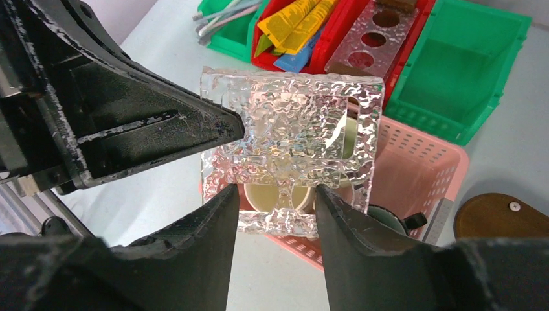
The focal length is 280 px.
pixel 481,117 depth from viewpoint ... 35.3 cm
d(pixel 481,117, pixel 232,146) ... 35.0 cm
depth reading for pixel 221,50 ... 51.1 cm
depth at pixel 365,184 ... 16.0 cm
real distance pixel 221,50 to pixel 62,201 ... 42.2 cm
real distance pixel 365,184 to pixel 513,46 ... 35.9 cm
